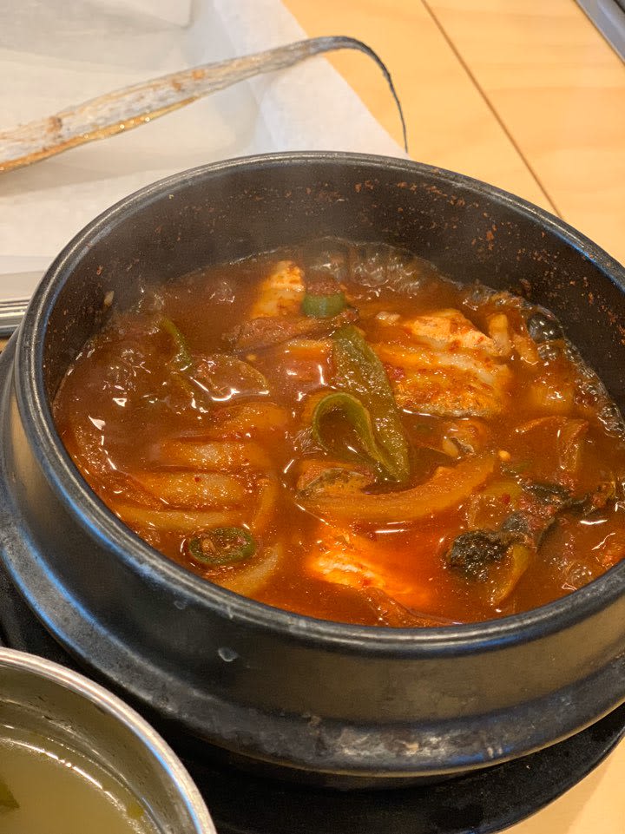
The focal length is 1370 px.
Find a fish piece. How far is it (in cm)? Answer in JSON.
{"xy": [444, 365], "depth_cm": 39.1}
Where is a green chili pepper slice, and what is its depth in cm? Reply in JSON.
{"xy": [372, 397], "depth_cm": 37.6}
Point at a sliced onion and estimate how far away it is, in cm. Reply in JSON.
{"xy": [408, 500], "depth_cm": 35.2}
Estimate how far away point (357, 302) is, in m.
0.41
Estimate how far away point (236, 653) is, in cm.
29.2
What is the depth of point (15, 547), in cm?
32.4
